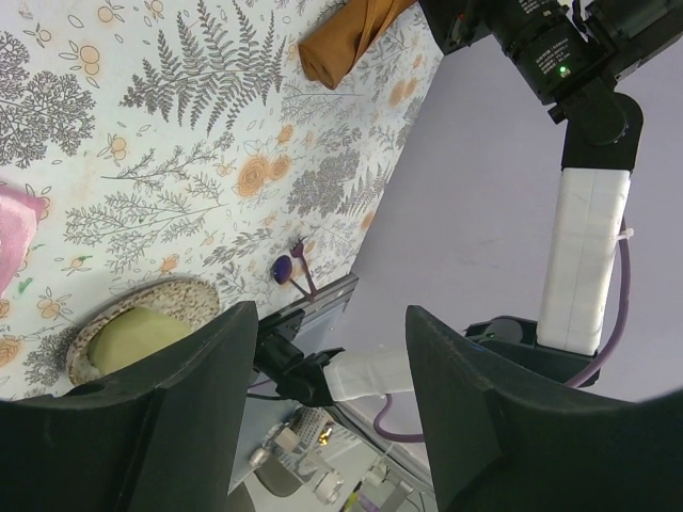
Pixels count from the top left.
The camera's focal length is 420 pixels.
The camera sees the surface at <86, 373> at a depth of 0.36 m.
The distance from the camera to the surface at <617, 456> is 0.04 m.
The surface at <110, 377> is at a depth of 0.08 m.
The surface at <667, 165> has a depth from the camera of 0.58 m.
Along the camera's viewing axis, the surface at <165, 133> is 0.31 m out.
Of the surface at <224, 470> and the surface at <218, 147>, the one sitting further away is the surface at <218, 147>.
